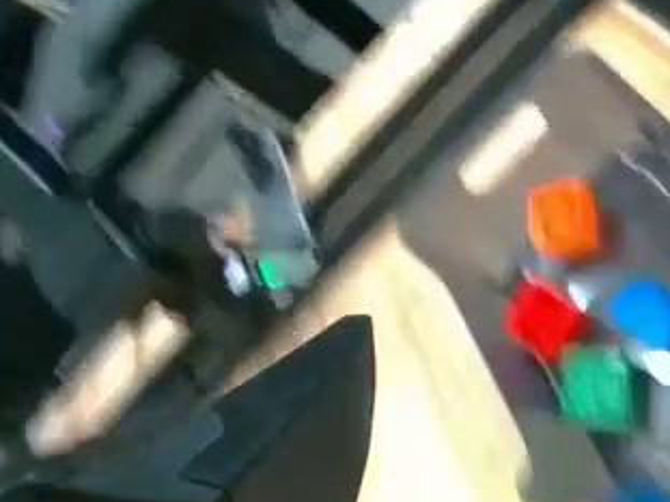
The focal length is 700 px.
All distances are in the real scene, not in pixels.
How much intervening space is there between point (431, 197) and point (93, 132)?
619 millimetres

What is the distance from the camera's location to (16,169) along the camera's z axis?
1.626 feet

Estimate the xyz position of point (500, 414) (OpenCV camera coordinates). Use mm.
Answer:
(92, 90, 378)

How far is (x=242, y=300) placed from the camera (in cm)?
55.5

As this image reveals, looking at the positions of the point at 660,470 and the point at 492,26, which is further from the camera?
the point at 492,26

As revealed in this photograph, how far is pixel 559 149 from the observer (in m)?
0.374

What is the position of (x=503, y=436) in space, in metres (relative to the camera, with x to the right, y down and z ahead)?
(0.092, 0.101, 0.373)

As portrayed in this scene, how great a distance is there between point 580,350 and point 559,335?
0.013 metres

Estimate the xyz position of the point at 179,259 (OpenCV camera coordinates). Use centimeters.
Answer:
(-10.2, 0.5, 51.4)

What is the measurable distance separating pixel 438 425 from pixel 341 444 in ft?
1.095

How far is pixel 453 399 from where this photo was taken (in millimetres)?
409

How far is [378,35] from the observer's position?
1394mm

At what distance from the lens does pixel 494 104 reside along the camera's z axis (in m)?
0.472

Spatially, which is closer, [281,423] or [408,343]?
[281,423]

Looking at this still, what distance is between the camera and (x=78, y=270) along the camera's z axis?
49.2 centimetres

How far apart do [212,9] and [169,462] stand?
0.807 metres

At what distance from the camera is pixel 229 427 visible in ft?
0.241

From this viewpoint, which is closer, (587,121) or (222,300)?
(587,121)

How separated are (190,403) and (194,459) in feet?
1.825

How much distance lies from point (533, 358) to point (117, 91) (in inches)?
26.84

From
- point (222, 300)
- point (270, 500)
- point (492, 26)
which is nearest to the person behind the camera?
point (270, 500)

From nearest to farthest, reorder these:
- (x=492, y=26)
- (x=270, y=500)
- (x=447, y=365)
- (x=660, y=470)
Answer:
(x=270, y=500) < (x=660, y=470) < (x=447, y=365) < (x=492, y=26)

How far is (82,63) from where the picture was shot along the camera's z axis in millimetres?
949
